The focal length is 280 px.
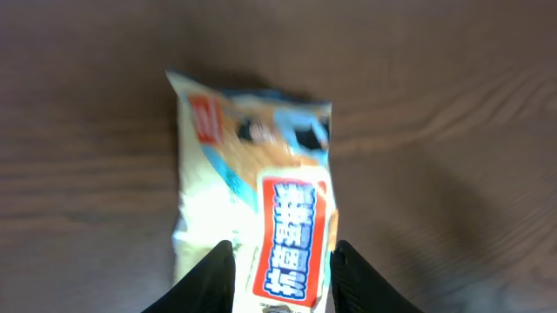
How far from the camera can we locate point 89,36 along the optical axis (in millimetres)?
213

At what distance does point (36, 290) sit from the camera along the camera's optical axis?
0.181 meters

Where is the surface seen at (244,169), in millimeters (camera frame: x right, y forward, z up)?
(-24, 190, -8)

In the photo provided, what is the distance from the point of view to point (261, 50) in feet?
0.857

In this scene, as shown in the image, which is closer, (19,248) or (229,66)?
(19,248)

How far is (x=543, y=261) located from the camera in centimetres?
35.4

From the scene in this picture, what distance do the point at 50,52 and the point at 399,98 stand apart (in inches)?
12.47

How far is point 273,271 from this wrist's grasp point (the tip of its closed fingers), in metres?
0.108

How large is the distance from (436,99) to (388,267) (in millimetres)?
200

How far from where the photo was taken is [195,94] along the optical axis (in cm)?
18.3

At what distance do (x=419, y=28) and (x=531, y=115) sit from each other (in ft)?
0.695

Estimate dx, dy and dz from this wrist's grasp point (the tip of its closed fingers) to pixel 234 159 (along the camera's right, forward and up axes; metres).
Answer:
(-0.030, 0.094, 0.032)

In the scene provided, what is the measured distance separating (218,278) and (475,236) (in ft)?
1.137

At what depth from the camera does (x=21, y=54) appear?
19.7 centimetres

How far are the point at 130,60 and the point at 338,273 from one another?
0.740 ft

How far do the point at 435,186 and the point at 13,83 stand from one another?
383mm

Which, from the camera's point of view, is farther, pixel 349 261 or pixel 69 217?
pixel 69 217

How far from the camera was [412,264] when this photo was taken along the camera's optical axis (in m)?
0.285

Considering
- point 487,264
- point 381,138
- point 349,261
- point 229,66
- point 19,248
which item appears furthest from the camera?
point 487,264

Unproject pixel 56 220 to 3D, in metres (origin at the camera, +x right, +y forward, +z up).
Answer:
(-0.153, 0.190, -0.043)

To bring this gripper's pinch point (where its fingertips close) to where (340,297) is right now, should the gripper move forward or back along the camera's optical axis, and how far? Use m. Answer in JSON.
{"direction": "back", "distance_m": 0.026}

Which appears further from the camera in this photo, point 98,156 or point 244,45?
point 244,45

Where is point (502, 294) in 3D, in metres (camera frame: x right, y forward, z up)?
(0.256, 0.322, -0.158)

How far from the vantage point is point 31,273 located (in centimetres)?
18.2

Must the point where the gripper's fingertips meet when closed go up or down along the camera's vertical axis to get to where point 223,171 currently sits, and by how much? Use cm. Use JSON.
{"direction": "up", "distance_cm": 2.4}

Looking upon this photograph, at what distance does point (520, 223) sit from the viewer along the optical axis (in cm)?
35.0

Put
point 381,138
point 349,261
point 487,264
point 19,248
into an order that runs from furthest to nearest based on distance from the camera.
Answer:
1. point 487,264
2. point 381,138
3. point 19,248
4. point 349,261
